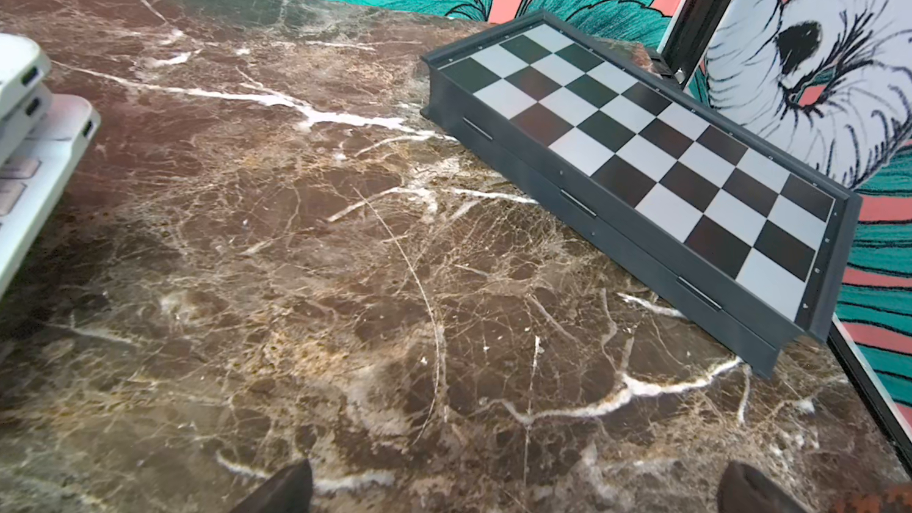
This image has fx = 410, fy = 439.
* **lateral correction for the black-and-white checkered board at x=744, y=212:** Right
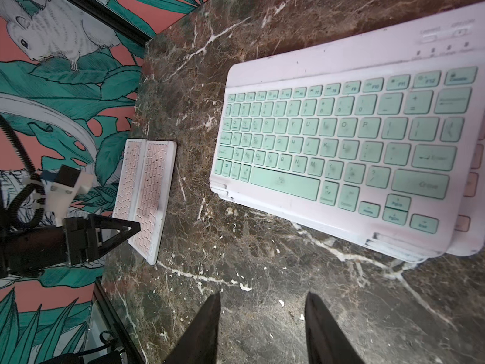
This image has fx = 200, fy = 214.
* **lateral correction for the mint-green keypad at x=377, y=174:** Right
